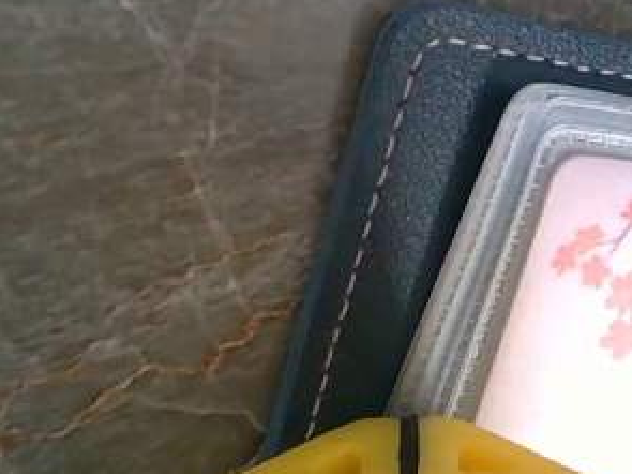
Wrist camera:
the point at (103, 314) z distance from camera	3.1 inches
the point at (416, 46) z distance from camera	3.0 inches
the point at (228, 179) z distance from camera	3.1 inches
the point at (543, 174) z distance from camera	3.2 inches
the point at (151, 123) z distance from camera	2.8 inches
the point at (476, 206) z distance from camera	3.2 inches
